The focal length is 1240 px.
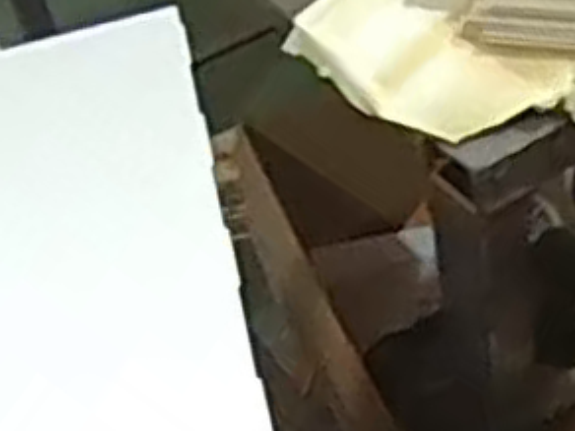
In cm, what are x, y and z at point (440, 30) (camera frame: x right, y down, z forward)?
(8.9, -10.7, 71.4)

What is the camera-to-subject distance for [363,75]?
28.99 inches

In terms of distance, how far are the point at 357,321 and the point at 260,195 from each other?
1.168ft

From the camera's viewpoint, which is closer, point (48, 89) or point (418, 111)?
point (418, 111)

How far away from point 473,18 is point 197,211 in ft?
0.623

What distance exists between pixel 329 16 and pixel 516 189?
6.45 inches

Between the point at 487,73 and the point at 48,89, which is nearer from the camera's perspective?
the point at 487,73

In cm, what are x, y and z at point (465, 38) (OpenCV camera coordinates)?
(10.0, -10.0, 69.1)

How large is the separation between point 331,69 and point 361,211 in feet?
3.381

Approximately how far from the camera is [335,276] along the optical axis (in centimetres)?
179.6

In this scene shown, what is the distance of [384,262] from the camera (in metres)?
1.760

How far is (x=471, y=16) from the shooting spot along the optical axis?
69.1 cm

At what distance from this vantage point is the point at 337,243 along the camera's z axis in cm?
179.8

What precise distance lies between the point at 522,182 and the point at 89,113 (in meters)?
0.280

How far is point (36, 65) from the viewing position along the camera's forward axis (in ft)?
2.569

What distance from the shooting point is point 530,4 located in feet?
2.201

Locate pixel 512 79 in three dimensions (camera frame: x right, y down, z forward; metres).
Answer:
(0.122, -0.074, 0.666)

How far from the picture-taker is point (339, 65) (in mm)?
747

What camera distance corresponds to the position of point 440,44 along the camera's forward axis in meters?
0.708

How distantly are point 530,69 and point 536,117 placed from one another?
28 mm
